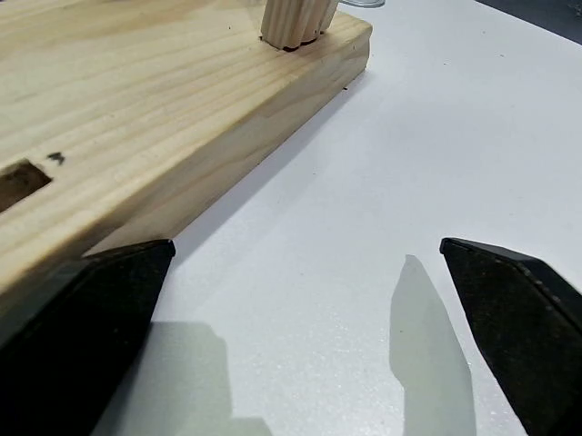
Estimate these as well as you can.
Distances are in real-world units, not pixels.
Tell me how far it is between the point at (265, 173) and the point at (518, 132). Somewhere around 15.8 cm.
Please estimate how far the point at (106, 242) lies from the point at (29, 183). Somewhere around 2.7 cm.
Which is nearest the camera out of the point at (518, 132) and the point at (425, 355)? Looks like the point at (425, 355).
